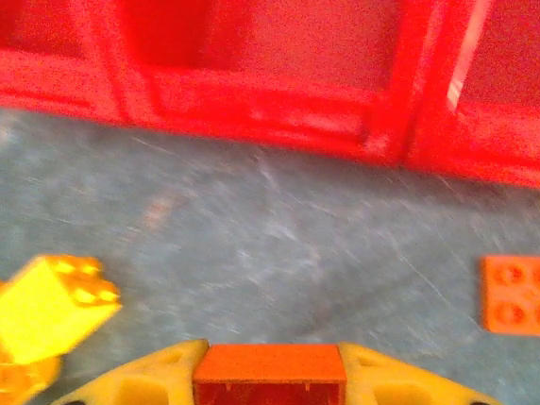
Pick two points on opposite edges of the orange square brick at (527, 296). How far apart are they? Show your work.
Physical size ~ 3.1 cm
Opposite edges: (527, 257), (527, 334)
Size in pixels = 334 - 257 = 77 px
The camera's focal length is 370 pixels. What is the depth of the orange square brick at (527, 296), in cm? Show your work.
Depth = focal length * physical size / size in pixels = 370 * 3.1 / 77 = 14.9 cm
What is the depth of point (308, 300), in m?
0.173
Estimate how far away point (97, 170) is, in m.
0.201
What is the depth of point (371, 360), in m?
0.080
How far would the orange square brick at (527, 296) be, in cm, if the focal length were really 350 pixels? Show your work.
Depth = focal length * physical size / size in pixels = 350 * 3.1 / 77 = 14.1 cm
